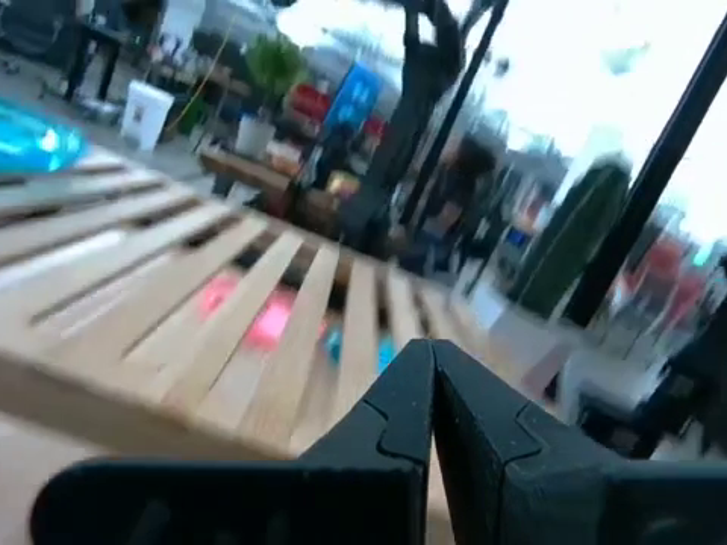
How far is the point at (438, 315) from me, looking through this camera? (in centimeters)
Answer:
33.2 centimeters
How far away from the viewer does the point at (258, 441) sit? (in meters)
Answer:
0.140 meters
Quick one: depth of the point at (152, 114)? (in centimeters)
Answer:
509.7 centimeters
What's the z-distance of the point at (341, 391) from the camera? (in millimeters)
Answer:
185 millimeters
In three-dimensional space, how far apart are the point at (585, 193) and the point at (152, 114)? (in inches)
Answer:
210.3 inches
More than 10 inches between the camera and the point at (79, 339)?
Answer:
nope
